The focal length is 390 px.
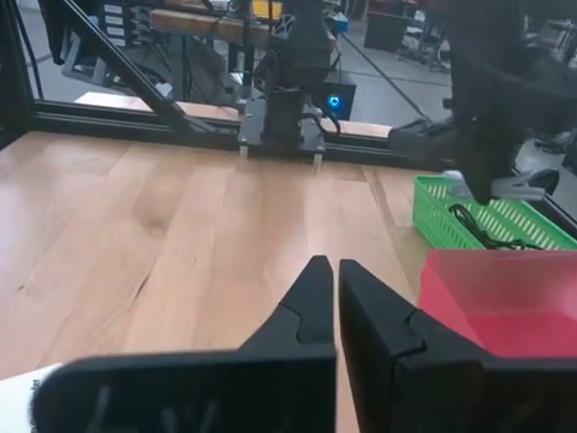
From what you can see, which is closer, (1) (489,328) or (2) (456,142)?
(2) (456,142)

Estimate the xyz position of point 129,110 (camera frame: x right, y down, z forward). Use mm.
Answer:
(-242, -162, 608)

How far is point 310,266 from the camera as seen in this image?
0.318 feet

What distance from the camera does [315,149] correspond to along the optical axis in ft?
1.828

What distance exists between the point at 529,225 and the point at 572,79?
7.51 inches

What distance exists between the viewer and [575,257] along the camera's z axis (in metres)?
0.331

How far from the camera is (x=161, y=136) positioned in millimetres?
560

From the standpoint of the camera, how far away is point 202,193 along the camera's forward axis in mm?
465

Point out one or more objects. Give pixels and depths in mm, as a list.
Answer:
- pink bin (552, 300): 348 mm

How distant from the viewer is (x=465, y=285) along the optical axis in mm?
320

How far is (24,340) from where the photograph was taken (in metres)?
0.274

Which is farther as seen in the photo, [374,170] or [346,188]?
[374,170]

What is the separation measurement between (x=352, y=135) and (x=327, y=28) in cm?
17.8

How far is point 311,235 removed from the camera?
0.419 m

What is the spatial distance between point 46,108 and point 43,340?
1.340 feet

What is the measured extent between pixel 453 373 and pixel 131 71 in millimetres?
558

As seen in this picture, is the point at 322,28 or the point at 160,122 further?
the point at 160,122

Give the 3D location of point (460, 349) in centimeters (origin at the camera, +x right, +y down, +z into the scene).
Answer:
(2.7, 2.1, 5.9)
